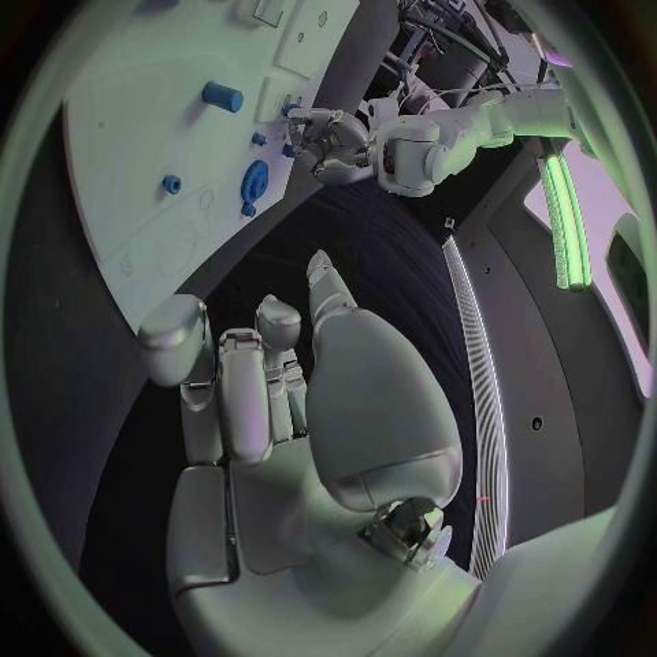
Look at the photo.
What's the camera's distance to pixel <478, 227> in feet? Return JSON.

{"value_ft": 6.4}

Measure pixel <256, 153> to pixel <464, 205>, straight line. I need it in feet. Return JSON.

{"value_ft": 11.1}

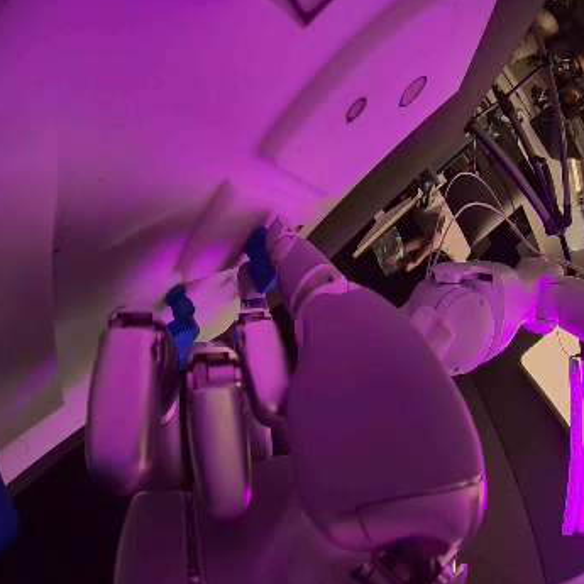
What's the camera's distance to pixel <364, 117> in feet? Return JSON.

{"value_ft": 0.3}

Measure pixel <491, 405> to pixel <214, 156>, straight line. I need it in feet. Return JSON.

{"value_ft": 8.5}

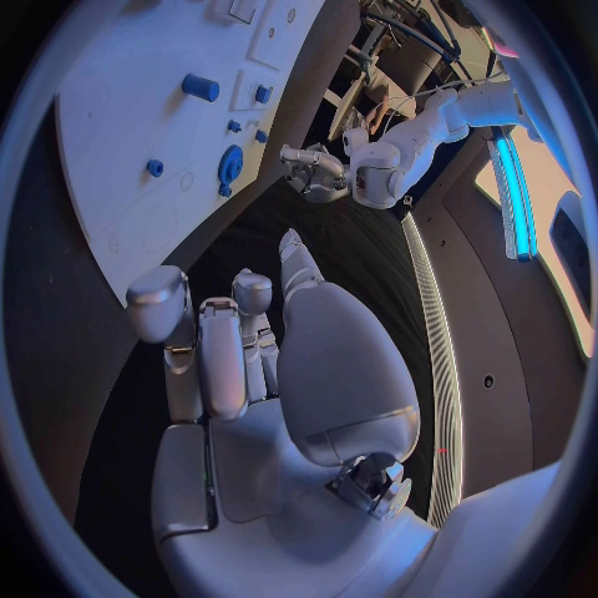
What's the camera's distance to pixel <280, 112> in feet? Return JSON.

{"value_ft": 1.0}

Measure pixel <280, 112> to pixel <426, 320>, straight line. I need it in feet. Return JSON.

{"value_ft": 5.5}

